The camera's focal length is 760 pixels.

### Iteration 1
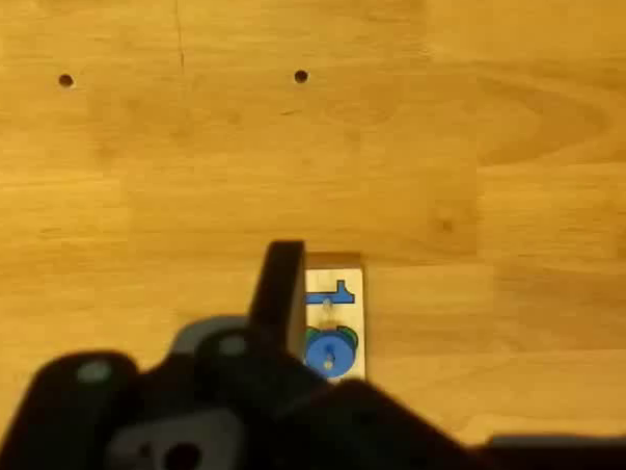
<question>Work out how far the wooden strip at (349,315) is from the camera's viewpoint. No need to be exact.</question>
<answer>576 mm.</answer>

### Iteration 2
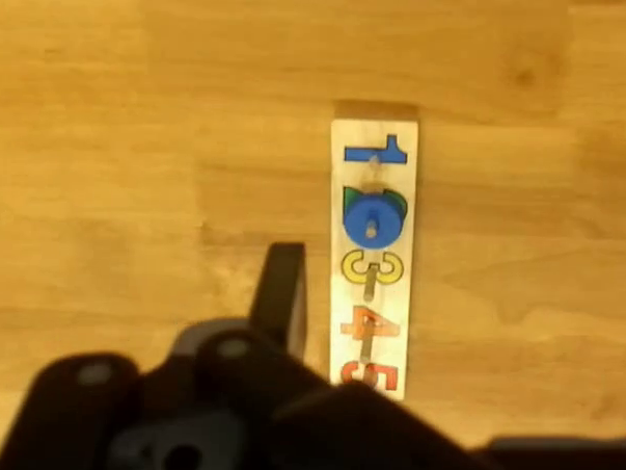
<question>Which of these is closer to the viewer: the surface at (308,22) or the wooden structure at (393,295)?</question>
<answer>The surface at (308,22).</answer>
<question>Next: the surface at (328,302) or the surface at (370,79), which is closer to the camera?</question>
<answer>The surface at (370,79).</answer>
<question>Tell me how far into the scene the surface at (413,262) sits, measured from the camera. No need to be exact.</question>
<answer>516 mm.</answer>
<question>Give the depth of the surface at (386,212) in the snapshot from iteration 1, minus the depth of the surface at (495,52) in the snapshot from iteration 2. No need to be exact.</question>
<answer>112 mm.</answer>

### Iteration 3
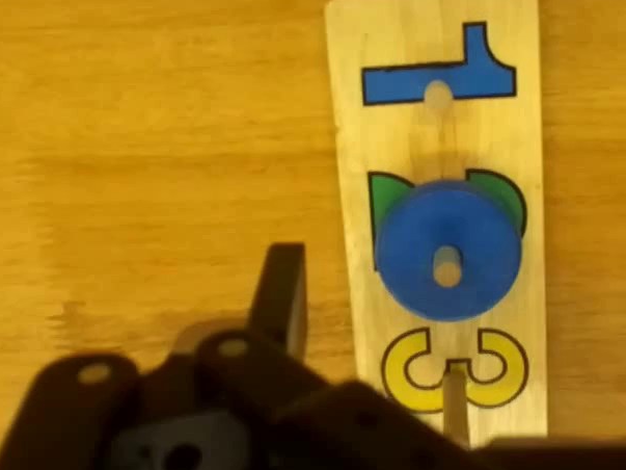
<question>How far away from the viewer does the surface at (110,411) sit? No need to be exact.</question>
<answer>101 mm.</answer>
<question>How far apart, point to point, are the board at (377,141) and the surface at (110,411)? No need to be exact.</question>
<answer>118 mm.</answer>
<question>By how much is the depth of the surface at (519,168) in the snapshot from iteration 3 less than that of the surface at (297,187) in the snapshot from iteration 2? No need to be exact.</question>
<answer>304 mm.</answer>

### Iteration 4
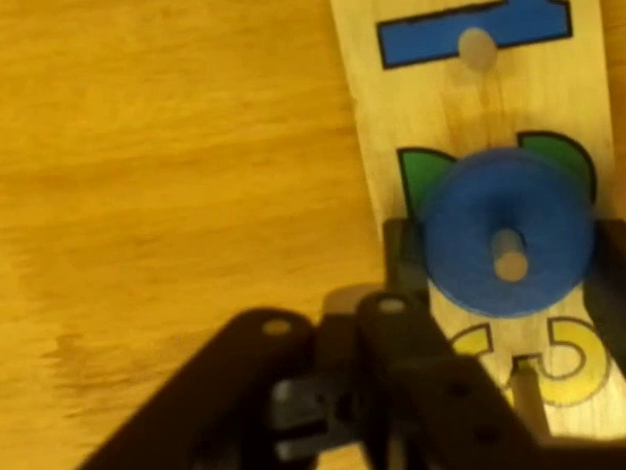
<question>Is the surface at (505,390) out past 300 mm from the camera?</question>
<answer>No.</answer>
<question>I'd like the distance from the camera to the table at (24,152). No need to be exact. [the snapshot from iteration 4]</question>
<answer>186 mm.</answer>
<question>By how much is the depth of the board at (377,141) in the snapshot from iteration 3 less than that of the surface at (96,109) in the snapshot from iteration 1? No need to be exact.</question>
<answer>337 mm.</answer>
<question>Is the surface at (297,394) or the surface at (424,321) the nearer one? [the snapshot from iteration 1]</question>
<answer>The surface at (297,394).</answer>
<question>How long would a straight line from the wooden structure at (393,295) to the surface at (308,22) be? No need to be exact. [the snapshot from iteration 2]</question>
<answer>192 mm.</answer>
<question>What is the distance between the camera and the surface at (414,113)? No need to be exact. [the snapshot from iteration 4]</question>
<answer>162 mm.</answer>
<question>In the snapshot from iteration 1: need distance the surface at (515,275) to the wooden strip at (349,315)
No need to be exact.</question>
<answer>128 mm.</answer>
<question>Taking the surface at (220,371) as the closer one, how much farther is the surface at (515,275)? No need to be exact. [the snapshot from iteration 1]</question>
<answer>453 mm.</answer>
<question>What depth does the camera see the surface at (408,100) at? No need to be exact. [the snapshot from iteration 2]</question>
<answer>462 mm.</answer>
